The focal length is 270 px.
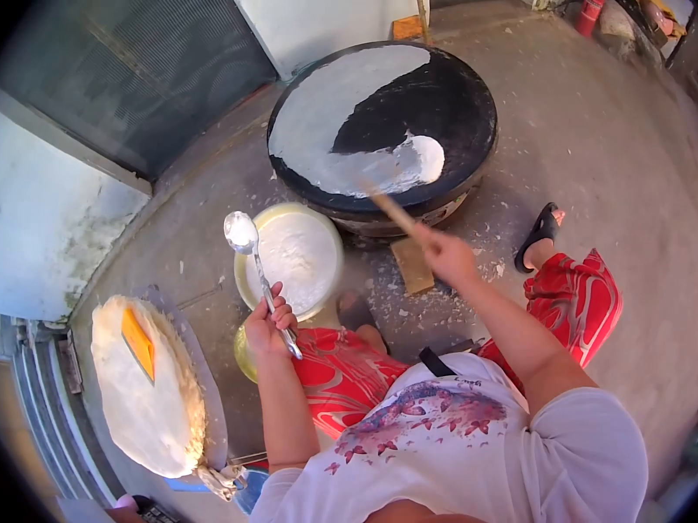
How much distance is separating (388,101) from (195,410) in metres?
0.862

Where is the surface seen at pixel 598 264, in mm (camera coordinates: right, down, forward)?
(510, 15, 373)

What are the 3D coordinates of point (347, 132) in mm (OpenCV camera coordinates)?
(-7, -299, 576)

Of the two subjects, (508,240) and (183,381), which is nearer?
(183,381)

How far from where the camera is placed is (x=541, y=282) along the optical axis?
20.53 inches

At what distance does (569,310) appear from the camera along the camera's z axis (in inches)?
14.43

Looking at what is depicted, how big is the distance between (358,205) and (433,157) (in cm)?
18.8

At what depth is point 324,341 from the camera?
0.439 metres

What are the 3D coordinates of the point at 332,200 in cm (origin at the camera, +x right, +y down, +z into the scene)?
(-3.6, -12.9, 56.5)

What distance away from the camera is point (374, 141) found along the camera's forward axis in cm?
55.5

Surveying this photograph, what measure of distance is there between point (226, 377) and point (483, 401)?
2.875 ft

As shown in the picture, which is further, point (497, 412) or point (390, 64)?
point (390, 64)

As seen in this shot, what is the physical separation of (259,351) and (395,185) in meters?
0.400

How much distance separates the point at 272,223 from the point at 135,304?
46.7 centimetres

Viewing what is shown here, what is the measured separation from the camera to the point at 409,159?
20.79 inches

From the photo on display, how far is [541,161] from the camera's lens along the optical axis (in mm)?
763

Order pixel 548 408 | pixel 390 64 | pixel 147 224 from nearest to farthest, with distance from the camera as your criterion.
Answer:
pixel 548 408
pixel 390 64
pixel 147 224

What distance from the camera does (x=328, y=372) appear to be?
1.321ft

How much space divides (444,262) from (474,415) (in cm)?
26.4

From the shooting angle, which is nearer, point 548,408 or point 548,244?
point 548,408

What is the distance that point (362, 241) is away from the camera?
0.782 m

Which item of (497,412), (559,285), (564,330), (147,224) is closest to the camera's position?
(497,412)

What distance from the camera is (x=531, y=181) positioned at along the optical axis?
0.765 meters
